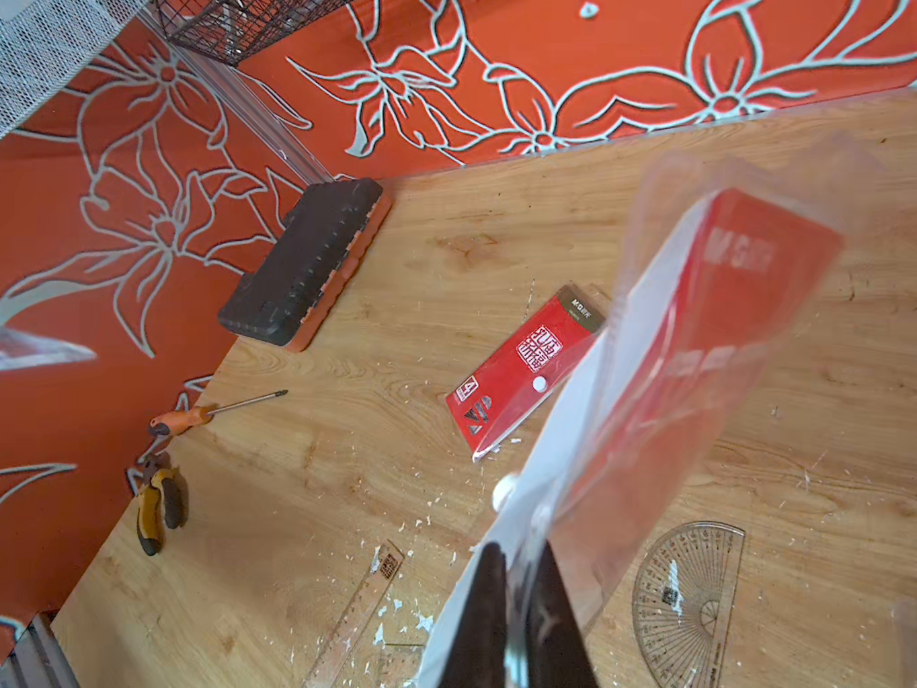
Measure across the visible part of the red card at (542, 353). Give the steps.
Physical span ≈ 16.9 cm
Opposite edges: (460, 432), (593, 305)
Span in pixels = √((593 - 460)² + (432 - 305)²) = 184 px
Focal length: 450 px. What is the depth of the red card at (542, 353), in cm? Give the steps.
Depth = focal length × physical span / span in pixels = 450 × 16.9 / 184 = 41.3 cm
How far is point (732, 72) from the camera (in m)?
0.464
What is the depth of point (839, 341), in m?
0.317
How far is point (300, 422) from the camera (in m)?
0.553
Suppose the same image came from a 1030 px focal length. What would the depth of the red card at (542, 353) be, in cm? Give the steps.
Depth = focal length × physical span / span in pixels = 1030 × 16.9 / 184 = 94.6 cm
